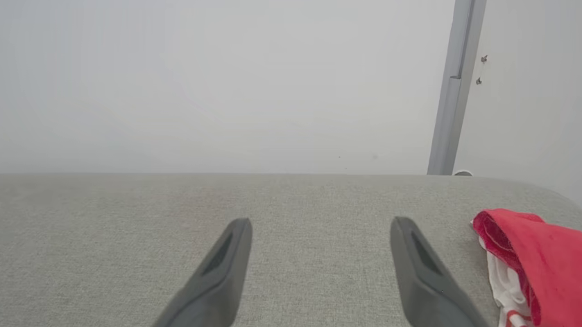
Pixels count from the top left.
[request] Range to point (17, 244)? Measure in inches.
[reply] Roughly 13.1 inches.
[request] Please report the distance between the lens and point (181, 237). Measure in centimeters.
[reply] Roughly 33.2 centimeters.
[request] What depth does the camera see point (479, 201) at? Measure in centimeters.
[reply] Roughly 39.5 centimeters.
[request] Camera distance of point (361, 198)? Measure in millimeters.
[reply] 398 millimeters or so.
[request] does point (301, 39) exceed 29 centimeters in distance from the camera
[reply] yes
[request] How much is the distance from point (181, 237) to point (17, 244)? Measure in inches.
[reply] 6.1 inches
